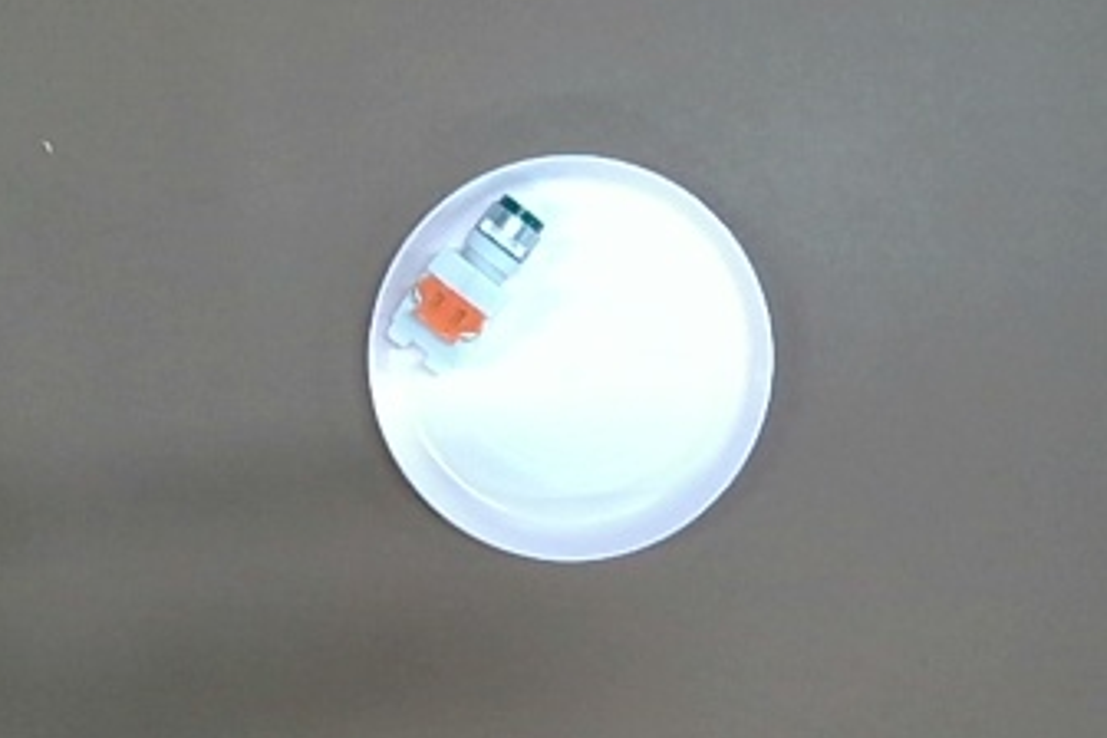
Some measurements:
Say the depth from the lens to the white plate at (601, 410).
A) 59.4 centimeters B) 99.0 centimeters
A)
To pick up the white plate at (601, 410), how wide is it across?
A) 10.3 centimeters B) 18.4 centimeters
B)
